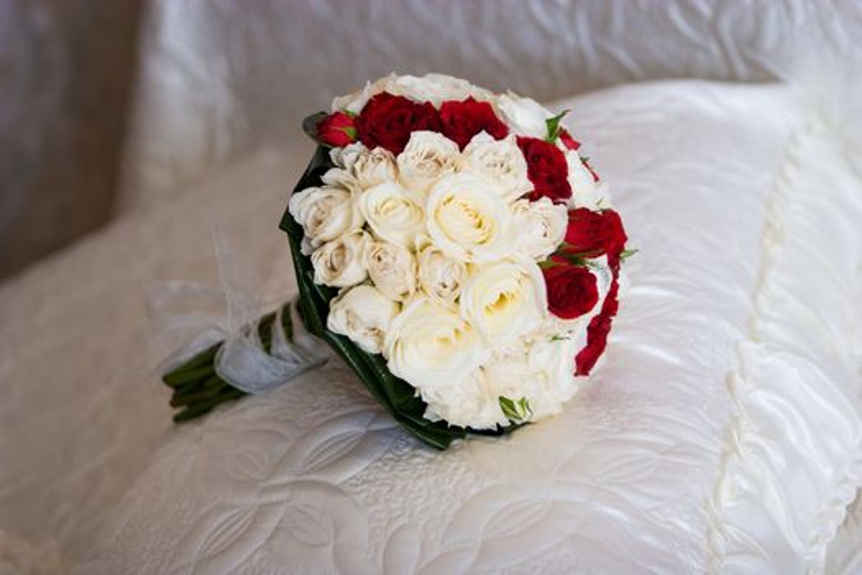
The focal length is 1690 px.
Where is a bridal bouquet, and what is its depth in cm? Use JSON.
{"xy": [444, 258], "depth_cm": 89.5}
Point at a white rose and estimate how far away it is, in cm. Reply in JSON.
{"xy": [432, 345], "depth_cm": 90.3}
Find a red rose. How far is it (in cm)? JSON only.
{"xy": [598, 332], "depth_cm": 96.4}
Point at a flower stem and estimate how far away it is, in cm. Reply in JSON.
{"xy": [207, 381], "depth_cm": 109.0}
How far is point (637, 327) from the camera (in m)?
1.045
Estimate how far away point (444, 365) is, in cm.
90.1
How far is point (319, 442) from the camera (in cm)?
97.4
